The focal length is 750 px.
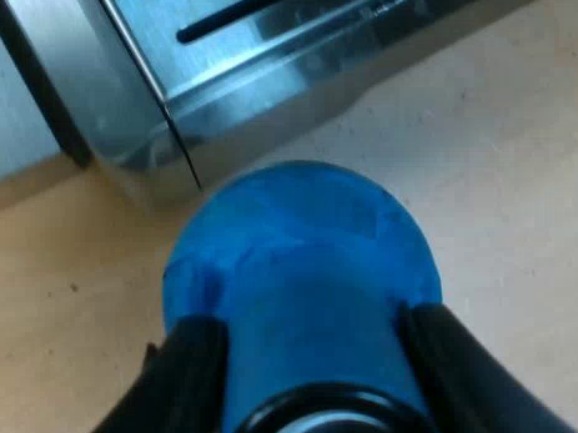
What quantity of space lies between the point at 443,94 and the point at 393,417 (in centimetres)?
21.0

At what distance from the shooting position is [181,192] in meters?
0.241

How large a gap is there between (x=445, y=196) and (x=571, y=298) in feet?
0.199

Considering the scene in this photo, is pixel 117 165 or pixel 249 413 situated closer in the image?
pixel 249 413

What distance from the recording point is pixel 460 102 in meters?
0.278

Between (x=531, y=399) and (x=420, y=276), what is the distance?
0.041 m

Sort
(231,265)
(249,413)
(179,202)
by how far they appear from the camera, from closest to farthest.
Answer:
(249,413) → (231,265) → (179,202)

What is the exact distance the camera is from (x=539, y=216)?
282mm

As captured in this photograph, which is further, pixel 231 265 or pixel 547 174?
pixel 547 174

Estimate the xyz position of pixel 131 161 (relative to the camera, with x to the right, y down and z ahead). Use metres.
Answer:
(-0.043, -0.015, 0.209)

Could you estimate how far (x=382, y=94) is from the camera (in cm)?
27.4

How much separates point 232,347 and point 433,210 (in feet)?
0.606

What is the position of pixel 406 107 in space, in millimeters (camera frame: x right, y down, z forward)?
(43, -40, 275)

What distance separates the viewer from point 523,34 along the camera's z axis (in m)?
0.284

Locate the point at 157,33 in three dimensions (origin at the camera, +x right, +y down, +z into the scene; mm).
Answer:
(-36, -50, 206)

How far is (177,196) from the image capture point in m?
0.243

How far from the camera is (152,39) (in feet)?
0.675

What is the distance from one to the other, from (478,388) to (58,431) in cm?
19.4

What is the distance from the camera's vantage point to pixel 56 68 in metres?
0.204

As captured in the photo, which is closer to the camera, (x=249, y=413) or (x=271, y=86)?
(x=249, y=413)

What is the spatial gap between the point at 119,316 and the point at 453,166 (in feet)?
0.427

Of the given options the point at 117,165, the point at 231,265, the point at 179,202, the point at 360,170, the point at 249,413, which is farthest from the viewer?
the point at 360,170

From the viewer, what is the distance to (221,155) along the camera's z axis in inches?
9.01
